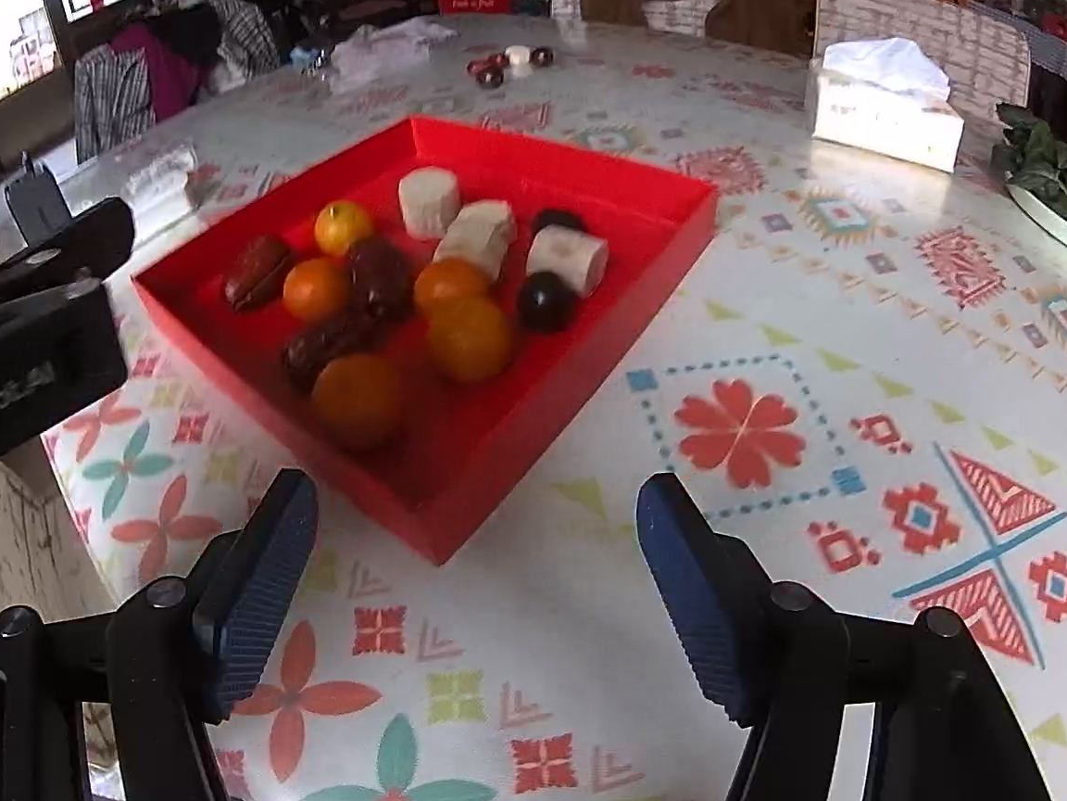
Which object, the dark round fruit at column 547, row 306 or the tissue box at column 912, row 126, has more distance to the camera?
That's the tissue box.
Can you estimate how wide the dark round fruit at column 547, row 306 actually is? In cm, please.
roughly 2.5cm
